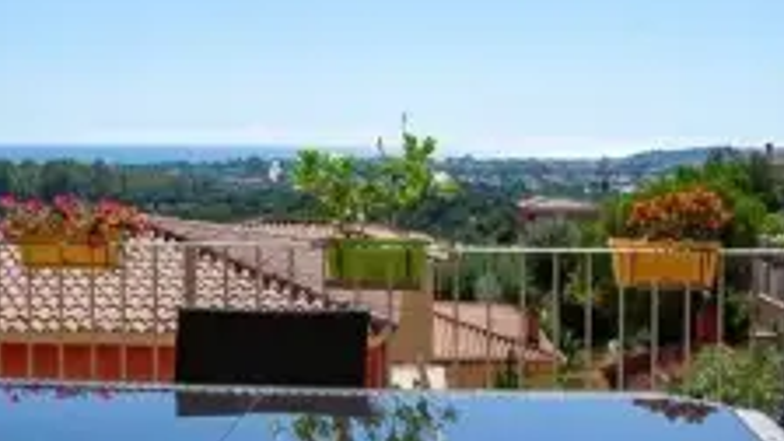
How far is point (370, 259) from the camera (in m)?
4.84
